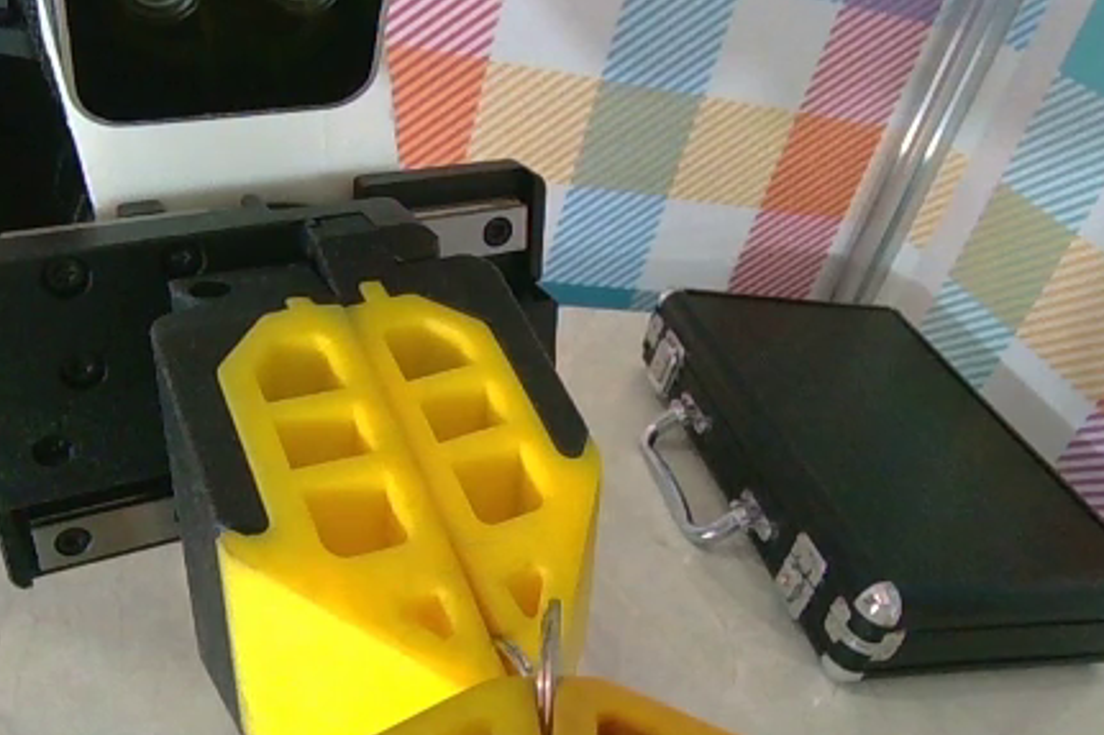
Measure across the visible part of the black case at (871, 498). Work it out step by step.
True size ~ 30.9 cm
Edge pixels: (672, 294), (1029, 661)
Size in pixels = sqrt((1029 - 672)**2 + (661 - 294)**2) = 512 px
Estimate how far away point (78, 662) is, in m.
0.417
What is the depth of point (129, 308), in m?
0.148
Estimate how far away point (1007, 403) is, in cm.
76.1
